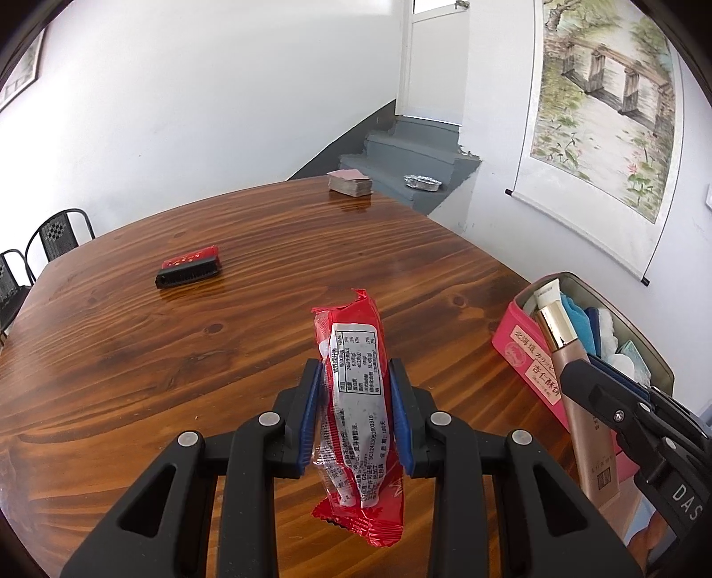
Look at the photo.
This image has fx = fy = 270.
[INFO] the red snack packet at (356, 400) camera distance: 98 millimeters
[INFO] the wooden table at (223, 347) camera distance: 260 millimeters
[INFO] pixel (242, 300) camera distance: 319 millimeters
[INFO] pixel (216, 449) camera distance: 66 millimeters
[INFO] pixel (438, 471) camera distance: 64 millimeters
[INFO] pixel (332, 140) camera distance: 1758 millimeters
